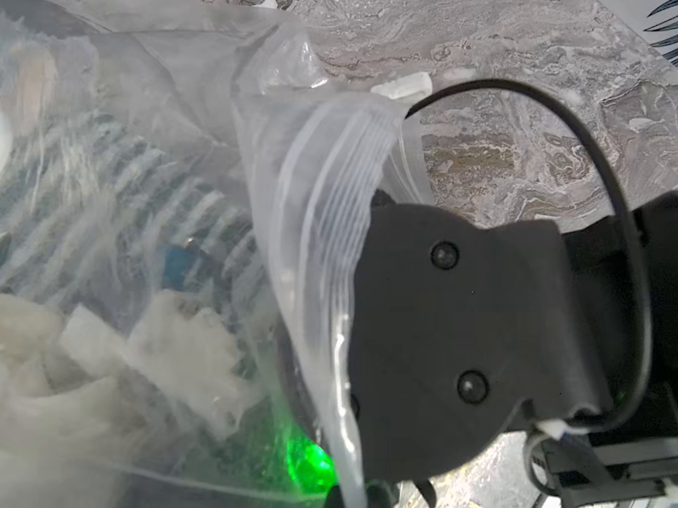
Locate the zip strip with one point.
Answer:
(327, 219)

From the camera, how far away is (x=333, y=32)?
38.9 centimetres

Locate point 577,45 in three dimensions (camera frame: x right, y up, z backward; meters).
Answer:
(0.239, 0.194, -0.429)

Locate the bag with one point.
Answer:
[125, 118]

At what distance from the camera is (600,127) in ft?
1.292

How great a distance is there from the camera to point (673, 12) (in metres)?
0.473

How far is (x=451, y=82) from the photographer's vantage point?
0.388 meters

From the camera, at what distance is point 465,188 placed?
35.0 centimetres

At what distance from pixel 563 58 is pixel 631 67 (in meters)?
0.076

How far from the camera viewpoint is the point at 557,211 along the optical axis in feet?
1.165

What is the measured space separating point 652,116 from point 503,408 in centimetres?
43.0

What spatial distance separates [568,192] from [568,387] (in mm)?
300

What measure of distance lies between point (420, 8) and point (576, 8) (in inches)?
6.88

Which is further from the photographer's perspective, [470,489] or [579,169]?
[579,169]

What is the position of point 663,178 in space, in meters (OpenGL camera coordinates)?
(0.297, 0.064, -0.384)

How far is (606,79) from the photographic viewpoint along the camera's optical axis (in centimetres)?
41.8

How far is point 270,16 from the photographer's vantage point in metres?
0.381
